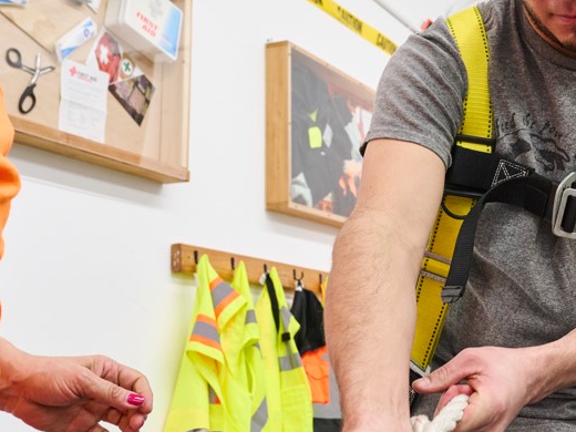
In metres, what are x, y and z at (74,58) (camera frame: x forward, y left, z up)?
(2.98, 0.58, 0.44)

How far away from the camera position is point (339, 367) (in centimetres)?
119

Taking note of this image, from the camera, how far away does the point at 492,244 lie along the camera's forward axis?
1.46 m

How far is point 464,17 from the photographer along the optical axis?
1.52 m

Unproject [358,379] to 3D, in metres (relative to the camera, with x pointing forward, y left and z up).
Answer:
(1.13, -0.08, -0.17)

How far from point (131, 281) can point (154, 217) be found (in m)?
0.23

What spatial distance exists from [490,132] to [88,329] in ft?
5.95

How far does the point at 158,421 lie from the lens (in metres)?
3.26

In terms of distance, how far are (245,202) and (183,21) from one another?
0.70 m

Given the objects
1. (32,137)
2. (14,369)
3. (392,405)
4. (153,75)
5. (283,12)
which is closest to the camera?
(392,405)

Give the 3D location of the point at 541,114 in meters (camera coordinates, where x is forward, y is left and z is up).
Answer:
(1.49, -0.37, 0.15)

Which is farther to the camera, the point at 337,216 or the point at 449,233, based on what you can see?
the point at 337,216

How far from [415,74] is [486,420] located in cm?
52

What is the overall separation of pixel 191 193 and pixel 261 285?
0.42 metres

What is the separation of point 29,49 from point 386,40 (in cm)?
264

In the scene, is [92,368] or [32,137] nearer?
[92,368]

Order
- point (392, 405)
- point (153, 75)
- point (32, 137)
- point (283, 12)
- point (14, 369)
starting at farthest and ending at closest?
1. point (283, 12)
2. point (153, 75)
3. point (32, 137)
4. point (14, 369)
5. point (392, 405)

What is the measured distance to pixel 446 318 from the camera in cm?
149

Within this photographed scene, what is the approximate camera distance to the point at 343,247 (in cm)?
131

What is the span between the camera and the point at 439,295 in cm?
143

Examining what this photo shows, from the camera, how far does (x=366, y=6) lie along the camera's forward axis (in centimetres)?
501

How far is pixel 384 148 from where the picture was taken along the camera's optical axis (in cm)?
141

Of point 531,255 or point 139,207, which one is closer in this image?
point 531,255
